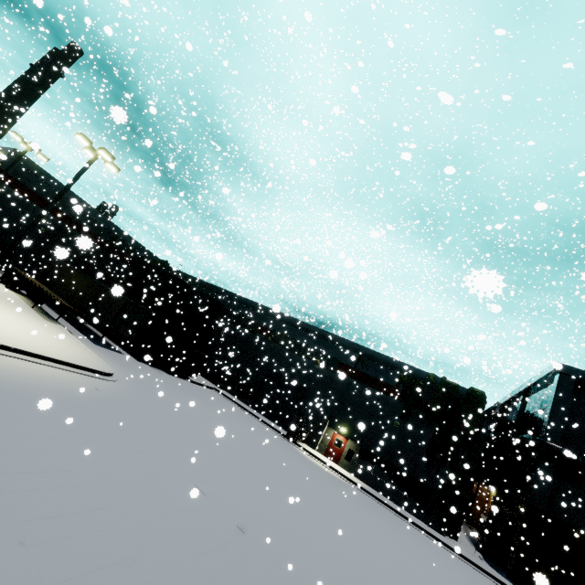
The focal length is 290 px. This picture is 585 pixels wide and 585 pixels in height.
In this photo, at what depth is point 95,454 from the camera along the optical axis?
829 centimetres

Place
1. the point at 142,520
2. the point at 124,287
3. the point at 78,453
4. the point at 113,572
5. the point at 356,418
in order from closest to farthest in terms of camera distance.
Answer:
the point at 113,572, the point at 142,520, the point at 78,453, the point at 356,418, the point at 124,287

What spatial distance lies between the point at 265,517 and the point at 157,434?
5.34 meters

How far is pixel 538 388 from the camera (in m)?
28.0

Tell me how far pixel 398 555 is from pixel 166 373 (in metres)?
20.9

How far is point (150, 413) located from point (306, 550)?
8860 mm

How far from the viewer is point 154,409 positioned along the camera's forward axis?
48.9ft

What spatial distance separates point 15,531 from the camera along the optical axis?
16.1ft

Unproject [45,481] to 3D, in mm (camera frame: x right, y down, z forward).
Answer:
(-5362, 4094, 6344)

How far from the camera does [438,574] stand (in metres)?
14.0

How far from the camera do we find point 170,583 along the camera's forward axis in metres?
5.57

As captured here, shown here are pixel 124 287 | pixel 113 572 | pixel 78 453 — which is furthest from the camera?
pixel 124 287

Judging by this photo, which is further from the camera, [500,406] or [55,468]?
[500,406]

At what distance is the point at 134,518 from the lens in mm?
6711

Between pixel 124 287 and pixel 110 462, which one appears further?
pixel 124 287

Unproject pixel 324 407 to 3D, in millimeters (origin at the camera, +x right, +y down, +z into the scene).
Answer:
(3103, 11288, 28781)

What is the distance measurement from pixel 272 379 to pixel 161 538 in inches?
1029

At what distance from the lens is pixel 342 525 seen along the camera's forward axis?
44.0ft

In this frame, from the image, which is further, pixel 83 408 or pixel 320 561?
pixel 83 408

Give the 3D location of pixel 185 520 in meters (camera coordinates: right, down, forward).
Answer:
(-2.80, 5.94, 7.61)

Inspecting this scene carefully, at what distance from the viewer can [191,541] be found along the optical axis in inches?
276

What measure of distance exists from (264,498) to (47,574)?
847cm

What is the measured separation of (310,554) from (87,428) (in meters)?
8.25
